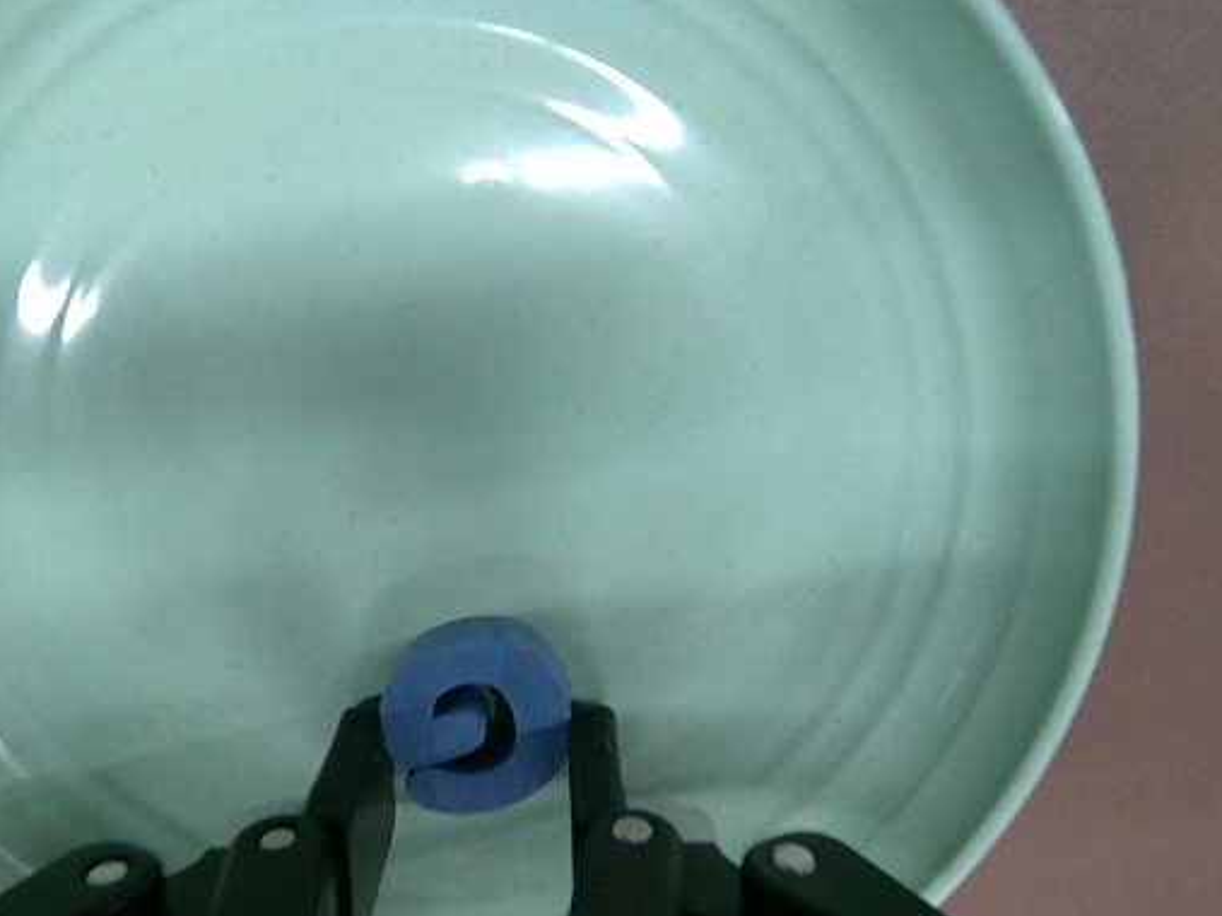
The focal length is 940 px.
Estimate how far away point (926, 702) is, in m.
0.141
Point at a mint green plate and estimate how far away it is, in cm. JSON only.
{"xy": [485, 319], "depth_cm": 14.1}
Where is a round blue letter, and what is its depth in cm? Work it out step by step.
Position in the image: (476, 714)
Opposite edges: (446, 624), (507, 805)
Size in the image = sqrt((507 - 446)^2 + (805 - 624)^2) = 191 px
Real size: about 3.1 cm
Distance from the camera = focal length * real size / size in the image = 940 * 3.1 / 191 = 15.3 cm
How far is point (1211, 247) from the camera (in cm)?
14.2
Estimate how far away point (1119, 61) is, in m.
0.136
